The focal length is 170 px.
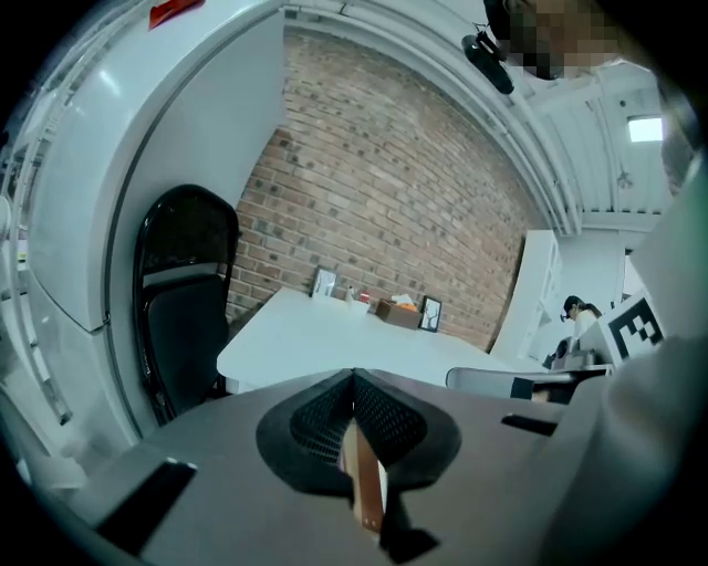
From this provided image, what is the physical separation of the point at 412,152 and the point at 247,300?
44.34 inches

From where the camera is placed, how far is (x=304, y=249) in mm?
692

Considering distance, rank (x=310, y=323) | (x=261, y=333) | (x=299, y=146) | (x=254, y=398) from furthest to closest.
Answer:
(x=299, y=146)
(x=310, y=323)
(x=261, y=333)
(x=254, y=398)

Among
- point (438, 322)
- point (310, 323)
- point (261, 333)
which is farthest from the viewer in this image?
point (438, 322)

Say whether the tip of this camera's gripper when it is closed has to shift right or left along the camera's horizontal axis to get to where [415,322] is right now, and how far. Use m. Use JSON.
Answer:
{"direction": "right", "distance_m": 0.286}

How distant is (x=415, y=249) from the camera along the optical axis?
84.4cm

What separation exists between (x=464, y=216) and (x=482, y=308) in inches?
28.20

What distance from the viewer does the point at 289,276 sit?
2.266 feet

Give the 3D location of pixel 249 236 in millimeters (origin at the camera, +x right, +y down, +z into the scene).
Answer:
(-437, -200, 617)

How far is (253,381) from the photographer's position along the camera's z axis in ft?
0.557

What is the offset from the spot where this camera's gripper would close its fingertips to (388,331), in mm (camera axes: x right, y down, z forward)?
(126, 131, 517)

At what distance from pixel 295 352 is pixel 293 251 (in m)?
0.505

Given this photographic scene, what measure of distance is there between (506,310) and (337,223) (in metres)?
1.557

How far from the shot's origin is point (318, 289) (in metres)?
0.708

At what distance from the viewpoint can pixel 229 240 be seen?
1.536ft

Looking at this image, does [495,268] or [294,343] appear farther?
[495,268]

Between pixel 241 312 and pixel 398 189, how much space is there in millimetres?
949

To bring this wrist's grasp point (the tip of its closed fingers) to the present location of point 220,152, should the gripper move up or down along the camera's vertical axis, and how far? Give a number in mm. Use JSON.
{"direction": "up", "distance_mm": 400}

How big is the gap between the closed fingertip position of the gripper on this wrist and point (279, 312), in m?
0.374

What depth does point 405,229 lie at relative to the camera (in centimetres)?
81.1

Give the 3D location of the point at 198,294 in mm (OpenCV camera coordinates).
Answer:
(-416, 29, 352)

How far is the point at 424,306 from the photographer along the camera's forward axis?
870 mm

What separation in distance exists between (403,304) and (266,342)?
2.072 ft

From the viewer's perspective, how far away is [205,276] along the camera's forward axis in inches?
16.13

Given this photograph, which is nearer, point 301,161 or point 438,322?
point 301,161

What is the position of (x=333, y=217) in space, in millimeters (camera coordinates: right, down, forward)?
(-92, -294, 704)

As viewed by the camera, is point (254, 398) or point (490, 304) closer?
point (254, 398)
